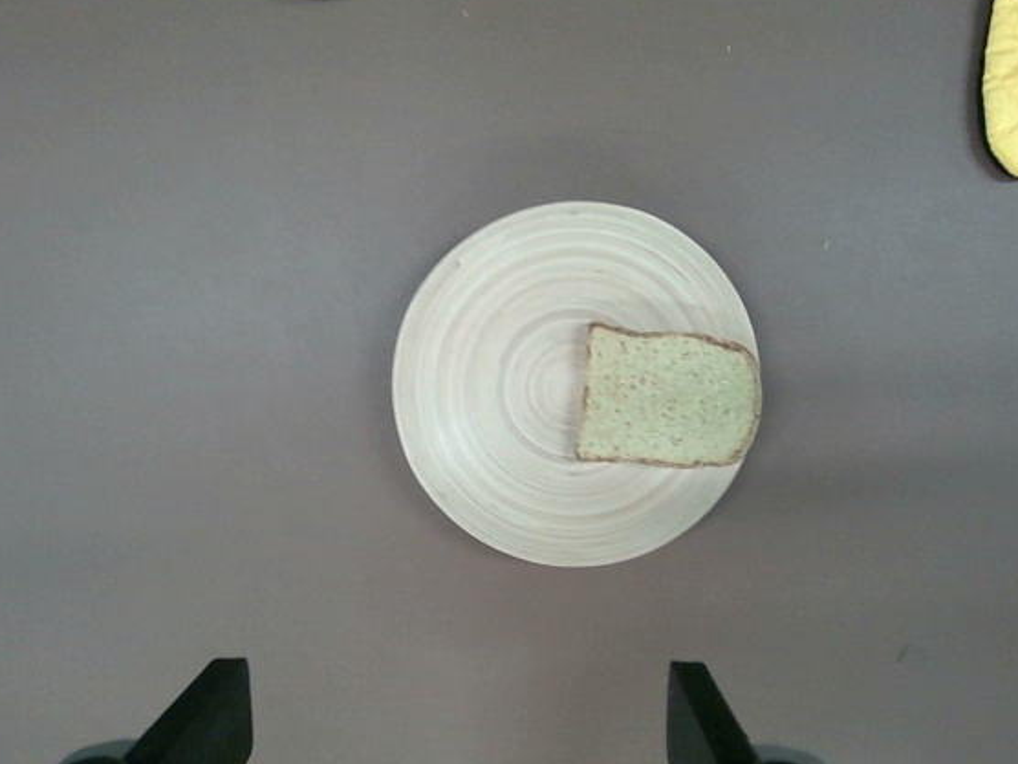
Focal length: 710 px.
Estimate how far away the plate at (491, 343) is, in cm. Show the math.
Real size ≈ 30.3 cm
Opposite edges: (543, 564), (599, 203)
Apparent size = sqrt((599 - 543)^2 + (564 - 203)^2) = 365 px
Depth = focal length * real size / apparent size = 710 * 30.3 / 365 = 58.9 cm
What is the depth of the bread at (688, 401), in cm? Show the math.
Real size ≈ 14.0 cm
Opposite edges: (584, 391), (759, 408)
Apparent size = sqrt((759 - 584)^2 + (408 - 391)^2) = 176 px
Depth = focal length * real size / apparent size = 710 * 14.0 / 176 = 56.5 cm
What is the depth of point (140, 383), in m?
0.63
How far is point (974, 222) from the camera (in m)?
0.59
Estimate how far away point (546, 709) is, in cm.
66.5
